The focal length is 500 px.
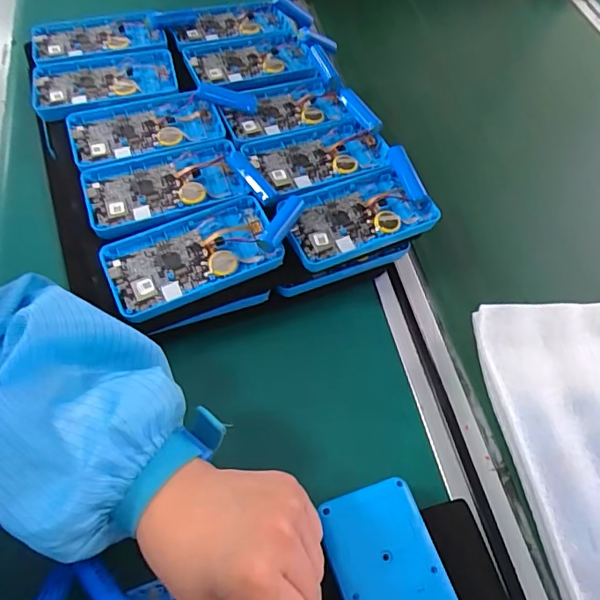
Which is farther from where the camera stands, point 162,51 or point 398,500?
point 162,51

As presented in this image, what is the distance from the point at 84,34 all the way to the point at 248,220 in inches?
10.67

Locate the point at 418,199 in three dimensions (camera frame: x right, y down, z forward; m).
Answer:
(0.094, -0.080, 0.398)

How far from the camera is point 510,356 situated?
0.374 m

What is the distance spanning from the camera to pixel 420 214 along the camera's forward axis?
0.402 meters

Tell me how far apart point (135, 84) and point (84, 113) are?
5.3cm

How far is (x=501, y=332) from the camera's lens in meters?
0.378

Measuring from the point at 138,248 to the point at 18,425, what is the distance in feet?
0.504

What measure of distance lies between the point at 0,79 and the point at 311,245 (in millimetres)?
1686

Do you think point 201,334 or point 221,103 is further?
point 221,103

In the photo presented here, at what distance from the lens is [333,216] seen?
387 mm

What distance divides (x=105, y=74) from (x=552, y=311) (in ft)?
1.410

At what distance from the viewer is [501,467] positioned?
0.355 metres

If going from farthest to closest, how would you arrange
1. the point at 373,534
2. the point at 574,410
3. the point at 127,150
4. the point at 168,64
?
the point at 168,64, the point at 127,150, the point at 574,410, the point at 373,534

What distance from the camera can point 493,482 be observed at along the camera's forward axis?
349 mm

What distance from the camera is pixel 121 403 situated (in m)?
0.251

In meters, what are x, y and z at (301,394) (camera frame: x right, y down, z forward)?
(0.001, 0.070, 0.371)

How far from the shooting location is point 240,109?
42.6 cm

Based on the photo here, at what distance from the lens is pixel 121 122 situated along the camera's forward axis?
41.4 centimetres

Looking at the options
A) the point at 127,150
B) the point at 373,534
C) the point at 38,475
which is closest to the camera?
the point at 38,475

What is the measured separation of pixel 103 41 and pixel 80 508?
424mm

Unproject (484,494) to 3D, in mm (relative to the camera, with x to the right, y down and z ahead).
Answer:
(127, 134, 343)
